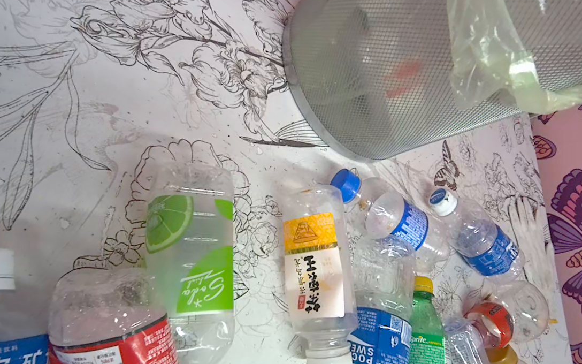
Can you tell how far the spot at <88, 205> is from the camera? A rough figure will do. About 0.27 m.
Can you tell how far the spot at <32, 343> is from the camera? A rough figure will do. About 0.19 m.
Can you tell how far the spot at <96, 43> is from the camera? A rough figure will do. About 0.30 m.
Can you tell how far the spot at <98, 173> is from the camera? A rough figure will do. About 0.28 m.
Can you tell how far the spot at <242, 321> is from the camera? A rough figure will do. About 0.31 m.
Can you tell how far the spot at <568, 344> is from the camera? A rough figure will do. About 0.66 m.
